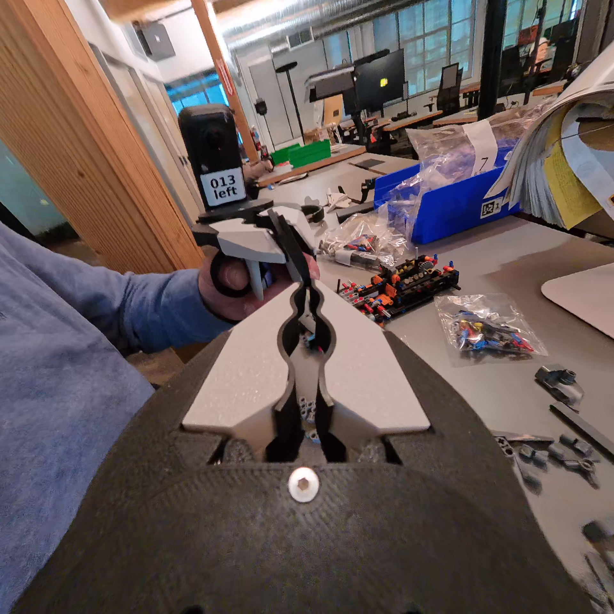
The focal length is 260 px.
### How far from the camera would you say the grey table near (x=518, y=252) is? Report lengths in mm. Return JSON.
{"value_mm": 406}

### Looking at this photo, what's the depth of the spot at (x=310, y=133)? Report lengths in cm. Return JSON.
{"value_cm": 250.9}

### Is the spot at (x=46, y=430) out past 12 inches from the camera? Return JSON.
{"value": false}

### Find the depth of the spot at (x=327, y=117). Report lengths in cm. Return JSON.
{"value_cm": 201.2}

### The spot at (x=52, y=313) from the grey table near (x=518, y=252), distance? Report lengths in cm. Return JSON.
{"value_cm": 60.6}

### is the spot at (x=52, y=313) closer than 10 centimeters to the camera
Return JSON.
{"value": false}

